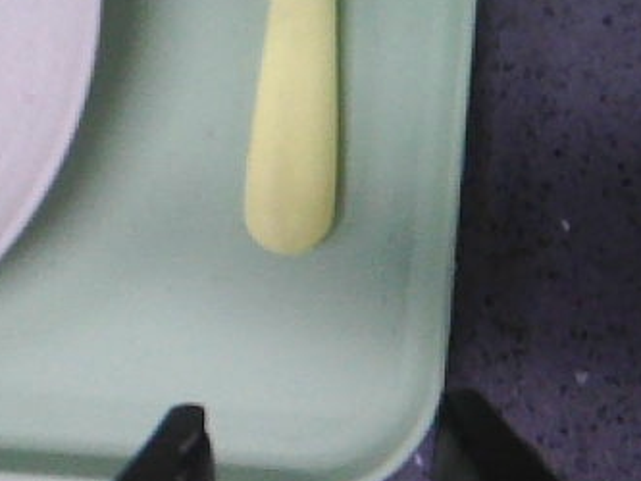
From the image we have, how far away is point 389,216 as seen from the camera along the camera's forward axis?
23.5cm

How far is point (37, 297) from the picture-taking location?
0.772 feet

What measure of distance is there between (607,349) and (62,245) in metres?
0.138

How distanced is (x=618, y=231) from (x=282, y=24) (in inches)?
3.87

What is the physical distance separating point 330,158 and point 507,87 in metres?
0.049

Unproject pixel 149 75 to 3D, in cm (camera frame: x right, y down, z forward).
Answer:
(-4.3, -4.1, 23.5)

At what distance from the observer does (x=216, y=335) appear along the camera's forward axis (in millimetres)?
236

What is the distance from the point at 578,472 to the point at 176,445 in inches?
6.45

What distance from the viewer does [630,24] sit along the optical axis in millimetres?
237

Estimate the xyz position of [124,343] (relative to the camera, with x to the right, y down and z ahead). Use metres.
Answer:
(-0.049, 0.025, 0.236)

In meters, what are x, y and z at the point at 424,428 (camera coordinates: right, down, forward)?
(0.024, 0.044, 0.225)

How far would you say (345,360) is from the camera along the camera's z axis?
23.5 cm

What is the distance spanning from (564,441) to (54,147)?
14.2cm

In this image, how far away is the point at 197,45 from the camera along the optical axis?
23.5 cm

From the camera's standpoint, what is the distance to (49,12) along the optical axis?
0.740ft

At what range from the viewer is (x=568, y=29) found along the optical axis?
0.237 meters

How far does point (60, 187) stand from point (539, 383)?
0.424ft

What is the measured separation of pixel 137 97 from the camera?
0.235 metres
